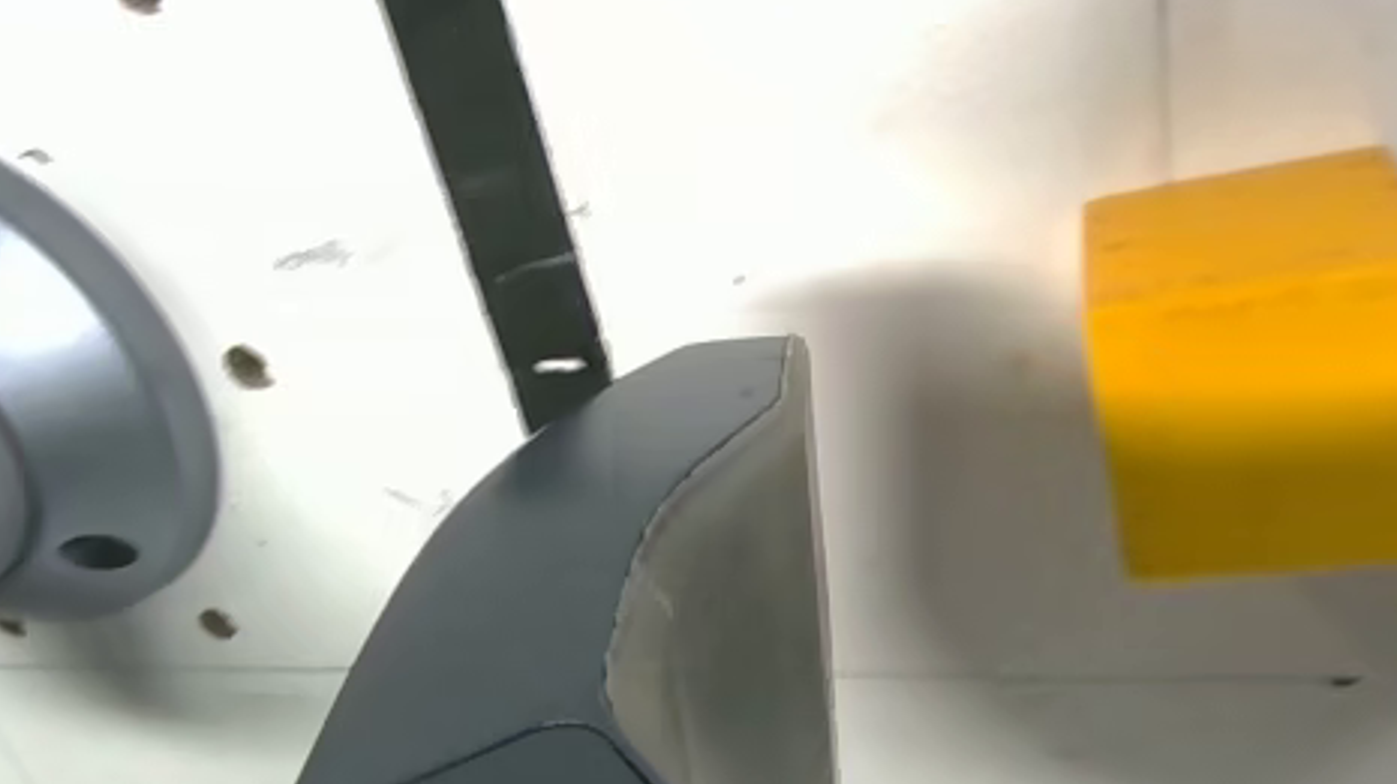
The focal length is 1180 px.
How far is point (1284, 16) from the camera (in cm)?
15.0
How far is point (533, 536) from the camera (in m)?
0.09
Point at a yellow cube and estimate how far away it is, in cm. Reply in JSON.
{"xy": [1278, 364], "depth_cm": 13.1}
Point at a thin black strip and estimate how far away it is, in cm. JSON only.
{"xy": [470, 109], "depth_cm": 18.0}
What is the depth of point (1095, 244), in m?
0.15
